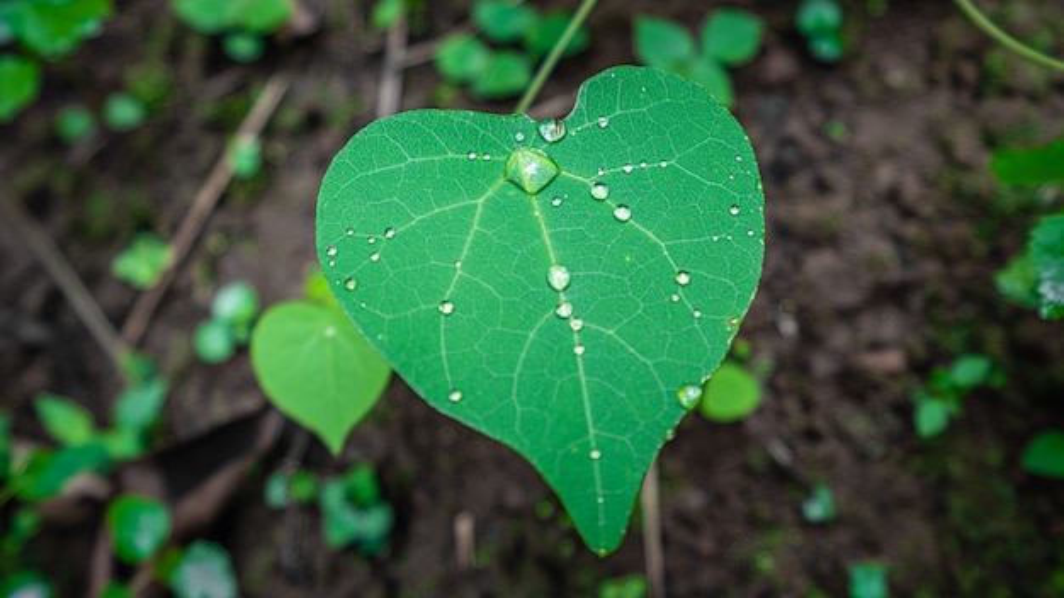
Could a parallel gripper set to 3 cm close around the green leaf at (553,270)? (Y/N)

N

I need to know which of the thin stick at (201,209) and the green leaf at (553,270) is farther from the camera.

That would be the thin stick.

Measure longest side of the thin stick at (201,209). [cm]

Around 9 cm long.

